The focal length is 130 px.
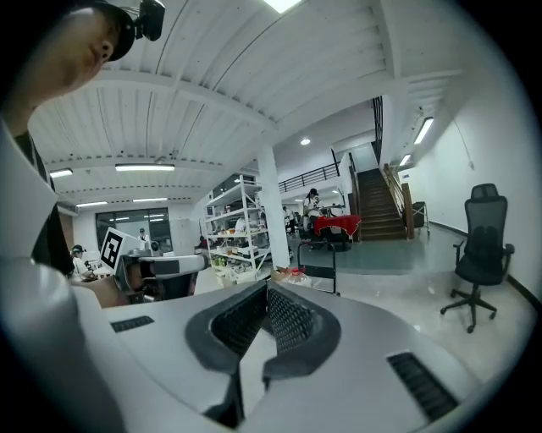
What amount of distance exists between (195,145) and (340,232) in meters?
4.16

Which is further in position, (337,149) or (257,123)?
(337,149)

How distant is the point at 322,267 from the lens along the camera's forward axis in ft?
4.71

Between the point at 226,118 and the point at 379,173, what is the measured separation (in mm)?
6647

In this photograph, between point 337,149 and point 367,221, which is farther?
point 337,149

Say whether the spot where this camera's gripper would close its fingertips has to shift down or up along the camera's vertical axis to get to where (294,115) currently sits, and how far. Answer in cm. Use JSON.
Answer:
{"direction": "up", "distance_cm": 176.4}

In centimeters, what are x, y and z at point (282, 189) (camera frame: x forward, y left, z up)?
(947.1, -109.9, 227.6)

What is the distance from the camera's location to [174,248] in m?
5.07

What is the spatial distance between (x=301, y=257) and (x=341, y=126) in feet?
22.12

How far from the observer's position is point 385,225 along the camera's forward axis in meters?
2.73

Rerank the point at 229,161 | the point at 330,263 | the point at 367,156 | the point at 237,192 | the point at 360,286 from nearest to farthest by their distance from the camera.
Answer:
1. the point at 360,286
2. the point at 330,263
3. the point at 237,192
4. the point at 229,161
5. the point at 367,156

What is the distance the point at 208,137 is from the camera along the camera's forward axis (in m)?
2.06

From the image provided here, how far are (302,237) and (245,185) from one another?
296.4 cm

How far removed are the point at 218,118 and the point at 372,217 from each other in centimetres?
447.5

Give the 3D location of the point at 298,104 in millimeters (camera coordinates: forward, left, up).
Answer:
(1570, -477, 1790)

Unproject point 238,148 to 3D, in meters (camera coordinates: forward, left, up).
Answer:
(2.660, 0.670, 1.613)

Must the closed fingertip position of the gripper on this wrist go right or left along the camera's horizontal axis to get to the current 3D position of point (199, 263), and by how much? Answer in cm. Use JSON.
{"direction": "left", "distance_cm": 9.8}

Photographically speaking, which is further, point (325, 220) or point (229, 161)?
point (229, 161)

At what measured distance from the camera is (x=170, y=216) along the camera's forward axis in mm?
5197

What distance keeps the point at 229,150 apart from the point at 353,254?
11.440 ft

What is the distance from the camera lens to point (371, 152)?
19.319 feet

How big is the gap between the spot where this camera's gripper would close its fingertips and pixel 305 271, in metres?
1.70

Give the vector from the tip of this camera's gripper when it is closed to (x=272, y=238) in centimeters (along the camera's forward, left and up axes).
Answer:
(217.4, -8.6, -30.5)

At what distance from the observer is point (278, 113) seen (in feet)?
5.78

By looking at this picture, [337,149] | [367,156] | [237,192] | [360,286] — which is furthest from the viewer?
[337,149]

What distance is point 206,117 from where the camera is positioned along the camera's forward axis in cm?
156.2

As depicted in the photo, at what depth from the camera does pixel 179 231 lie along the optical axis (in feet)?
17.37
